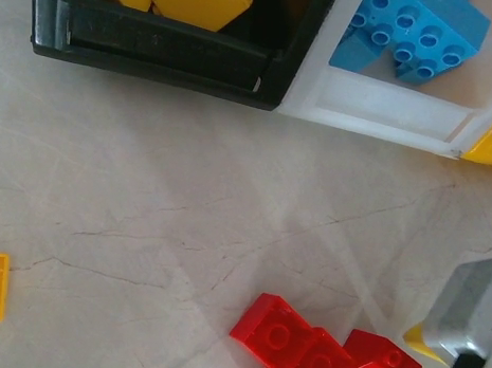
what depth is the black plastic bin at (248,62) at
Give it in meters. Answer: 0.194 m.
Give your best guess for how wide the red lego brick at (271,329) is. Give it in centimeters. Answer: 3.7 cm.
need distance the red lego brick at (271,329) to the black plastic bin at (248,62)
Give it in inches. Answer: 5.2 in.
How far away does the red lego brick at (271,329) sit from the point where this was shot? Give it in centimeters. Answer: 21.8 cm.
